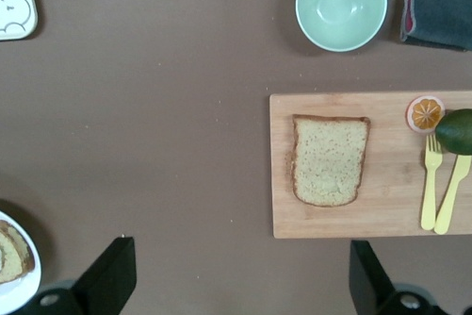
1. Must the jaws be moved left so they line up with the board @ <381, 164>? Yes or no?
no
2. How far in front of the tool tip does the board @ <381, 164> sit along the gripper's axis, ignoring sideways offset?
approximately 39.9 centimeters
